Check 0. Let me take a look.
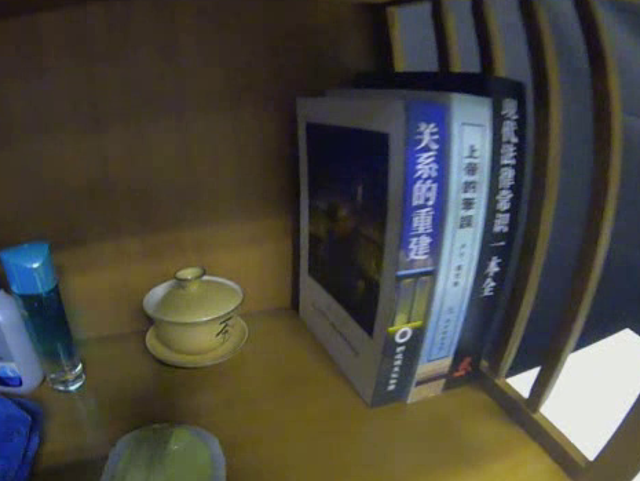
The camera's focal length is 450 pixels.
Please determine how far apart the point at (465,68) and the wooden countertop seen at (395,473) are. 36.5 centimeters
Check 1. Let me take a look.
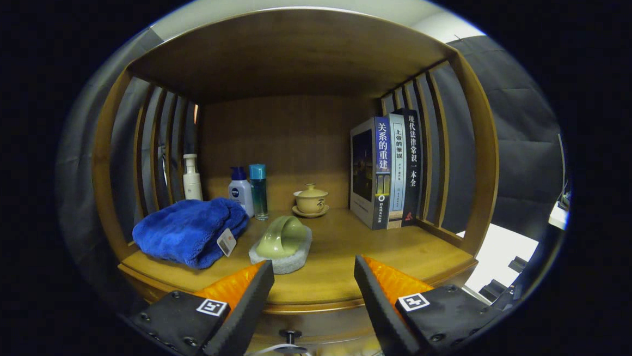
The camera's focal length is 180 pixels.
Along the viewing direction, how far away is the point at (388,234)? 30.9 centimeters
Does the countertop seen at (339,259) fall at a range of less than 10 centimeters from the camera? no
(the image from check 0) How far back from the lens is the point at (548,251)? 30.8 centimeters
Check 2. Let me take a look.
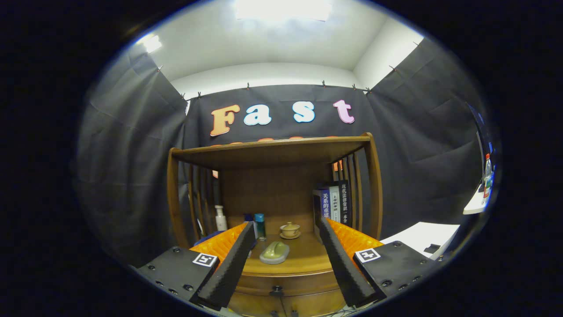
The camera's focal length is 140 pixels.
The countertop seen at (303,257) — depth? 37.9 centimeters
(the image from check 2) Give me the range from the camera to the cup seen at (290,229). 55.7 centimeters
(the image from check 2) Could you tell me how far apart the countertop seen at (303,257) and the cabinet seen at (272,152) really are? 40.7 centimeters
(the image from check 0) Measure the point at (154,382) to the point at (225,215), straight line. 19.6 centimeters
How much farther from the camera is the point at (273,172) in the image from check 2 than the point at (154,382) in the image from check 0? 35.2 centimeters
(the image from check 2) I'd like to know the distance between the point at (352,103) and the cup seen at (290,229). 157.5 centimeters
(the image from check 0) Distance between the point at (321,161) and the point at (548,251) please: 19.7 centimeters
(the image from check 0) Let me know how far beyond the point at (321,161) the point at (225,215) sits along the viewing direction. 6.2 centimeters
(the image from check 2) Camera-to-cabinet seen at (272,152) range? 41.2 centimeters
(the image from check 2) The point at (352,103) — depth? 138.3 centimeters
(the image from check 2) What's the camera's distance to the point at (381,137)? 128.4 centimeters
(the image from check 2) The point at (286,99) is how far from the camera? 130.5 centimeters
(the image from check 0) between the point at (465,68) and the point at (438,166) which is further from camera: the point at (465,68)
